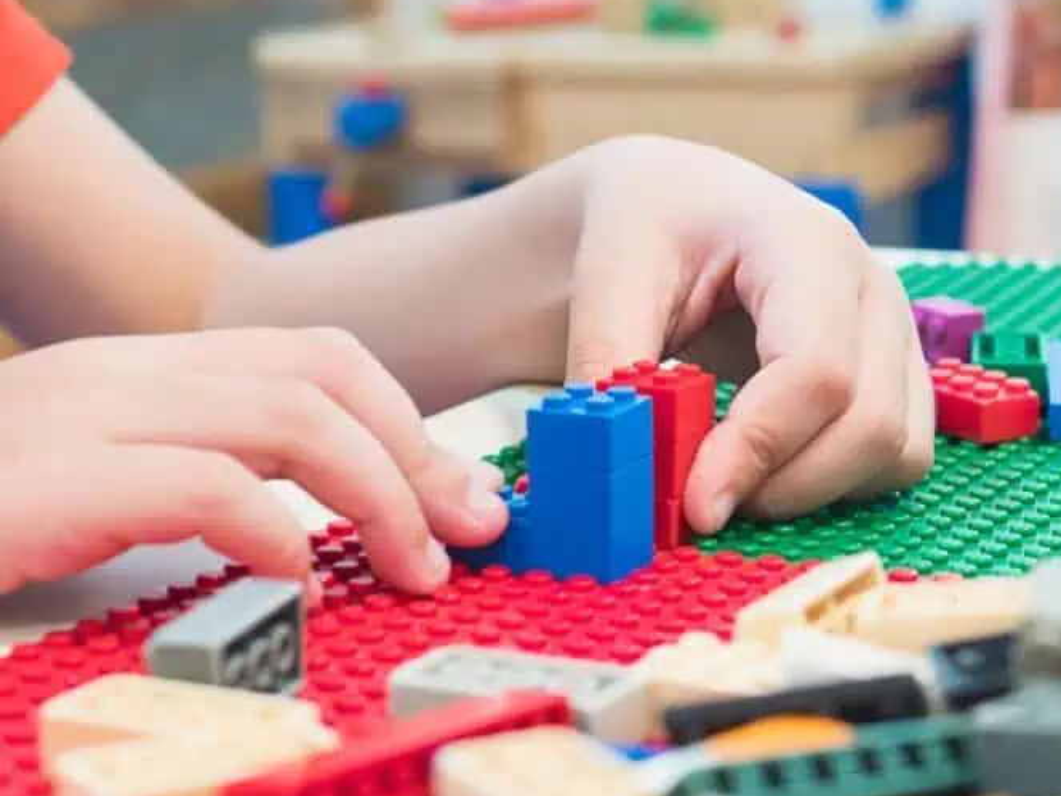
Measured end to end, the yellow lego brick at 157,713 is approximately 4.1 centimetres.
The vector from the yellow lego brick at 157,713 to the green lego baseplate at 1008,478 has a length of 23.6 centimetres.
